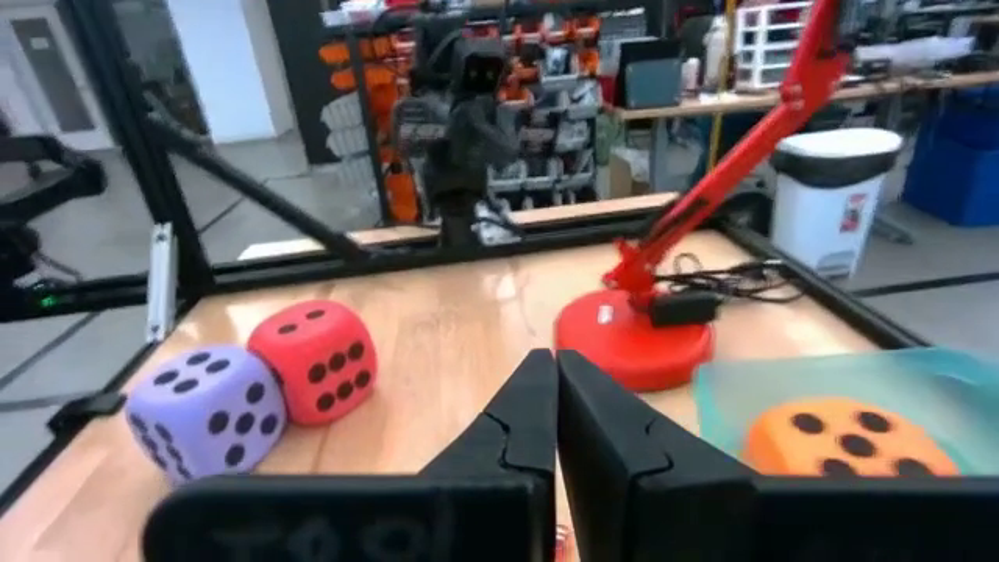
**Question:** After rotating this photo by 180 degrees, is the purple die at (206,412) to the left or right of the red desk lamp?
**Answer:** Right

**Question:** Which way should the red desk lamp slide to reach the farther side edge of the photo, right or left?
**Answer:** Left

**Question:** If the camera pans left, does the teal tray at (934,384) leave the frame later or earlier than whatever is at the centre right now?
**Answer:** Earlier

